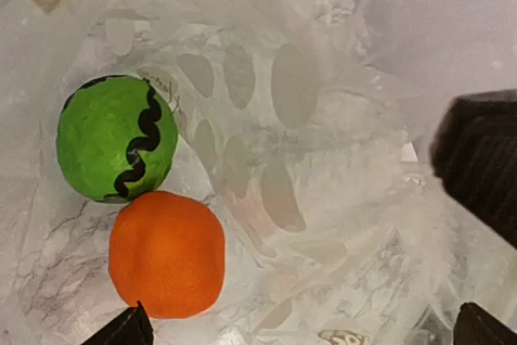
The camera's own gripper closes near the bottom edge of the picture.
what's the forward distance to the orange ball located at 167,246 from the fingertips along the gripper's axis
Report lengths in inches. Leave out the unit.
2.9
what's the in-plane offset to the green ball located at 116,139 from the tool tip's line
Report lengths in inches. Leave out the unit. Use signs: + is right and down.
[-3.8, -0.5]
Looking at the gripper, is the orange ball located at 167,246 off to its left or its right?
left
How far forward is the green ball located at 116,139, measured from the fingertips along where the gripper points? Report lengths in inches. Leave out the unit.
3.9
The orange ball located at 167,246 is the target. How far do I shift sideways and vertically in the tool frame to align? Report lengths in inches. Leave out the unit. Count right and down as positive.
[-2.7, 1.4]
